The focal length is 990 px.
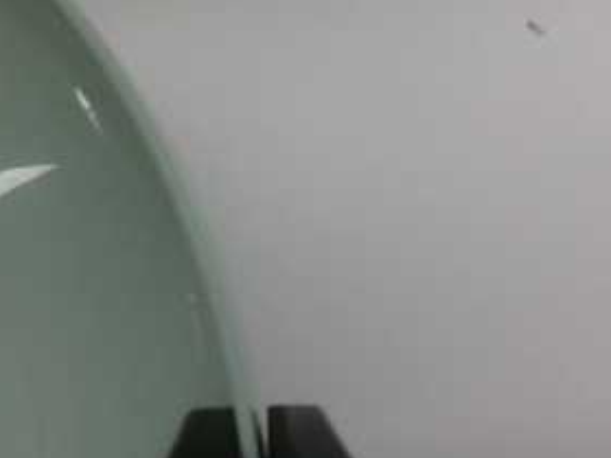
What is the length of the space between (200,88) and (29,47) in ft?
0.343

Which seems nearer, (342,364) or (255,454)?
(255,454)

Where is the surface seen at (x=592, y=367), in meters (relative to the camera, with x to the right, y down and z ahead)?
(0.065, 0.031, 0.231)

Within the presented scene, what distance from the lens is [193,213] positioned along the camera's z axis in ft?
0.742

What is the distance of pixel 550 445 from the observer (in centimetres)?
23.0

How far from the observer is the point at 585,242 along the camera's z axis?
0.233 meters

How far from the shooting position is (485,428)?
9.04 inches

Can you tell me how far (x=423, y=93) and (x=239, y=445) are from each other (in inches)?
5.73

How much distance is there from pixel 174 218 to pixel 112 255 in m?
0.094

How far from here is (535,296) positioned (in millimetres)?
232

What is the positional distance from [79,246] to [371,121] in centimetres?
11.6

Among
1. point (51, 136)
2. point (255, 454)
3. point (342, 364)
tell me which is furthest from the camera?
point (342, 364)

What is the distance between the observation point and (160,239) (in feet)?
0.730

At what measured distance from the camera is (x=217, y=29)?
0.233 metres

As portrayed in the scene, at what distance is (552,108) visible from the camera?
235mm

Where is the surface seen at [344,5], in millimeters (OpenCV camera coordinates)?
(9, -53, 235)

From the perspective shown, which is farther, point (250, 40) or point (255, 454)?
point (250, 40)

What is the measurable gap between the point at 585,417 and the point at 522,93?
0.247 feet

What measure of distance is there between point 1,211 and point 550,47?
15.0cm

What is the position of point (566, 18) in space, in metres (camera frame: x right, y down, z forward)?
(0.060, -0.049, 0.237)

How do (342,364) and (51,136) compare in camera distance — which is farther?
(342,364)

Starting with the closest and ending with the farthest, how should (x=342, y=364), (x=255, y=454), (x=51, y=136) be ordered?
(x=255, y=454), (x=51, y=136), (x=342, y=364)

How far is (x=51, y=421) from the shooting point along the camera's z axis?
0.428 feet
